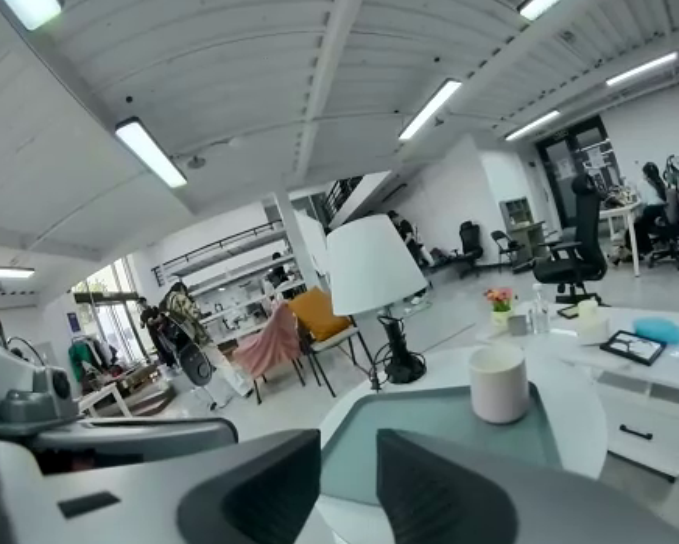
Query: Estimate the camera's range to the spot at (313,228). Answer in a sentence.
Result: That's 5.82 m.
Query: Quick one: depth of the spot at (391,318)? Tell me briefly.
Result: Looks like 0.50 m.
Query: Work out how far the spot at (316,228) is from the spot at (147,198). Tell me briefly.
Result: About 3.72 m.
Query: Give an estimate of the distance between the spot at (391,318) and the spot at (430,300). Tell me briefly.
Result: Around 3.68 m.
